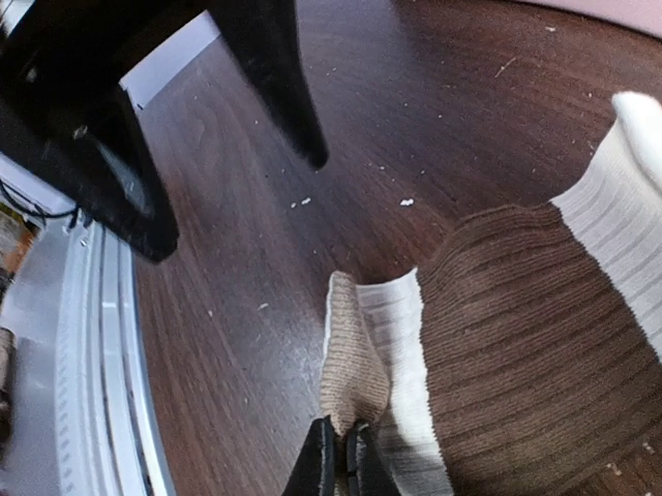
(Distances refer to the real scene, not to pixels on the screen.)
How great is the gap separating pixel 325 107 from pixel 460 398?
0.172 meters

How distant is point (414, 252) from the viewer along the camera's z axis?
121mm

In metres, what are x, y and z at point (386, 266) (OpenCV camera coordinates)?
(0.018, 0.007, 0.125)

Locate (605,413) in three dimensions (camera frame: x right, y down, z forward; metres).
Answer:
(0.071, 0.044, 0.066)

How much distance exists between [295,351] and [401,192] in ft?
0.243

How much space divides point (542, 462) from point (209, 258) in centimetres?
17.2

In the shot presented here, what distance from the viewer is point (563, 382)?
76 millimetres

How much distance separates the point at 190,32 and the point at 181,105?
0.860ft

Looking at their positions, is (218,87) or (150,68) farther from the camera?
(150,68)

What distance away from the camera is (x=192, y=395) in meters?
0.139

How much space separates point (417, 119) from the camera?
155 mm

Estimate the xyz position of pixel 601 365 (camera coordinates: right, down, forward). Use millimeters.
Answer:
(72, 33, 73)

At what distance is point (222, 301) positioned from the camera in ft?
0.520

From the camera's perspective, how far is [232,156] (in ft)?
0.738

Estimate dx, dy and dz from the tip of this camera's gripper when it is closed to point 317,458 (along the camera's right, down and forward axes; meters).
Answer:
(-0.006, -0.006, -0.022)

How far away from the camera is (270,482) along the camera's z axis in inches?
4.01

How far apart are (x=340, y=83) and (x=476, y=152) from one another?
0.113m

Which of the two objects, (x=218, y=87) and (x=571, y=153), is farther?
(x=218, y=87)

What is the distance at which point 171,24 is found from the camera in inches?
3.74

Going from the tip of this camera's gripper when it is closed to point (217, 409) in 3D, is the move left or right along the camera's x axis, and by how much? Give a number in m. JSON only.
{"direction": "left", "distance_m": 0.050}

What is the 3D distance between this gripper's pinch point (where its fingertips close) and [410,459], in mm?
21

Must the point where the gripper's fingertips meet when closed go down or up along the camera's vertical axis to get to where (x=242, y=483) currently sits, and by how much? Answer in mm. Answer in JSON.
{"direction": "down", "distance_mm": 33}

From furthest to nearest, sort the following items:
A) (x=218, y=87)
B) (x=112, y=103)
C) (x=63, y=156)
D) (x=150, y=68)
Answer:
(x=150, y=68) > (x=218, y=87) > (x=112, y=103) > (x=63, y=156)

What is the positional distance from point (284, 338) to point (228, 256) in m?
0.062

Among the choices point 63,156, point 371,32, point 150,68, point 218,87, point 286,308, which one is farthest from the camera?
point 150,68

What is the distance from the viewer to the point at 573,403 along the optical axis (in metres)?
0.072

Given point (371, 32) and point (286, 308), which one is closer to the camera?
point (286, 308)
